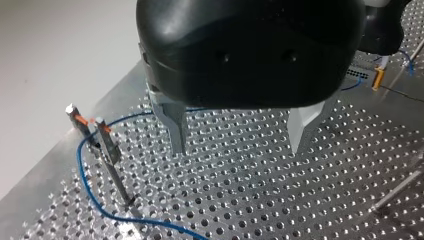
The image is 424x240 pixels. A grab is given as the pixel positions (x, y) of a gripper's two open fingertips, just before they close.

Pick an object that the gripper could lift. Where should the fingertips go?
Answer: [[74, 154], [109, 117]]

